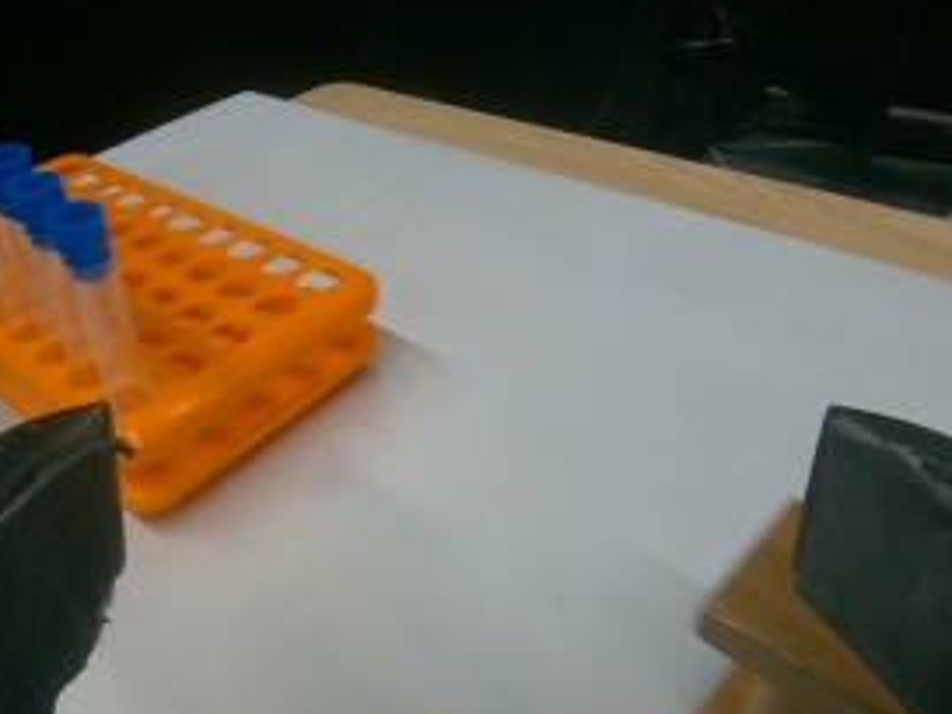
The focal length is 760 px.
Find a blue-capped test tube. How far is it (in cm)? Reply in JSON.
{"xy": [75, 218], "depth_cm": 21.4}
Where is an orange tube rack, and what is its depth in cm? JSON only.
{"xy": [250, 302], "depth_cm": 29.2}
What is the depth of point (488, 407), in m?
0.303
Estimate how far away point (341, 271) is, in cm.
30.1
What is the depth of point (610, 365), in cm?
31.4
